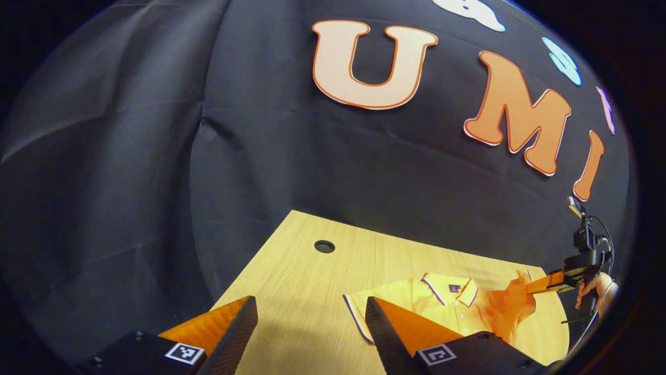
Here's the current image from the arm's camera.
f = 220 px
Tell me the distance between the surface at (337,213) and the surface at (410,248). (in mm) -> Close to 274 mm.
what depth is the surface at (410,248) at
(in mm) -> 645 mm or so.
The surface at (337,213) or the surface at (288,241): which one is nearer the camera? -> The surface at (288,241), it seems.
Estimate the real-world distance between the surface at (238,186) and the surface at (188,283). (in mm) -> Estimated: 443 mm.
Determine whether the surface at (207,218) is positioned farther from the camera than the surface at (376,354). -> yes
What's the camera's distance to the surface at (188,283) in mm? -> Estimated at 563 mm.
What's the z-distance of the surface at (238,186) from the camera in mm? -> Roughly 613 mm from the viewpoint.
